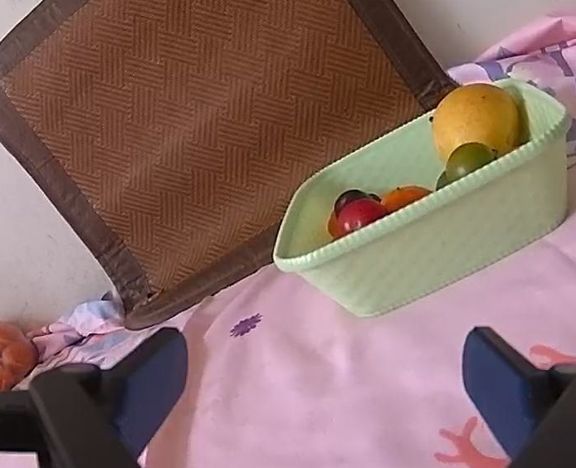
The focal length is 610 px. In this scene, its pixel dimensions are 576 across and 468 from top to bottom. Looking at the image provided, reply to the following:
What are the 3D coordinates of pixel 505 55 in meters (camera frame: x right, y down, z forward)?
(0.207, -0.169, 0.547)

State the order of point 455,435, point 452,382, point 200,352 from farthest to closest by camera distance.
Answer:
1. point 200,352
2. point 452,382
3. point 455,435

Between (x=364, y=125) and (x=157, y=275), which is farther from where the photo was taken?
(x=157, y=275)

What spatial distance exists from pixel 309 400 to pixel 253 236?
31.7 cm

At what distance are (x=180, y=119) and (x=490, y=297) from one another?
38.1 cm

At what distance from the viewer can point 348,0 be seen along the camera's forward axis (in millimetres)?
533

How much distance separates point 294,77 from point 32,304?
1.286 ft

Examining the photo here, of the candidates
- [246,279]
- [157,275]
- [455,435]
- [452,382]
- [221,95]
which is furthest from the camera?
[157,275]

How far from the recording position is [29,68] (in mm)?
563

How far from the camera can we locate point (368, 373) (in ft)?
0.946

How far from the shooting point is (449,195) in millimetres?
282

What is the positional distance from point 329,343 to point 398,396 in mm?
77

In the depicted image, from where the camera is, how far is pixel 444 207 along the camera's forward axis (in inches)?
11.40

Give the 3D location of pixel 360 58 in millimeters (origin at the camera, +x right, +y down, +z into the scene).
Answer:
(66, -160, 548)

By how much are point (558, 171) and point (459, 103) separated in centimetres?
10.6

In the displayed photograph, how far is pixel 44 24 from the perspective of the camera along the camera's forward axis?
0.551 metres

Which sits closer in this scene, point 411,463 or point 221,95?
point 411,463

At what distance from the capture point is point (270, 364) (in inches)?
13.80

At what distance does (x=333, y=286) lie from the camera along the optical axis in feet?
1.060

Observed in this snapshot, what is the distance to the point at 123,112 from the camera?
580 millimetres

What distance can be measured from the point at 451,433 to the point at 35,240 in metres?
0.543

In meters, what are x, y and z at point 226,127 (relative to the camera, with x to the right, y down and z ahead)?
(-0.059, -0.100, 0.577)

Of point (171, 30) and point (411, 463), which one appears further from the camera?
point (171, 30)
